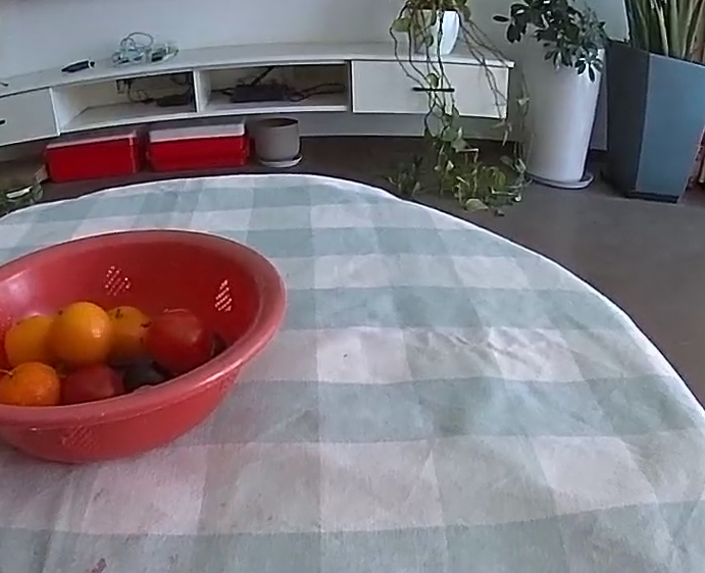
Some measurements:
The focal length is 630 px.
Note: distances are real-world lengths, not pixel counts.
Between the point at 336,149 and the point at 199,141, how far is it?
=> The straight-line distance between the point at 199,141 and the point at 336,149 is 51.6 cm.
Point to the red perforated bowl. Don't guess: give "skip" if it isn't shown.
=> 64,435
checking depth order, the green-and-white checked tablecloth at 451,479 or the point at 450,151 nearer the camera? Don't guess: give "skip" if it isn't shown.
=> Comparing the green-and-white checked tablecloth at 451,479 with the point at 450,151, the nearer to the camera is the green-and-white checked tablecloth at 451,479.
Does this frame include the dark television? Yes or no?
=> No.
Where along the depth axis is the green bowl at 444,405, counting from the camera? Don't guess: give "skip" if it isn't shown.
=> skip
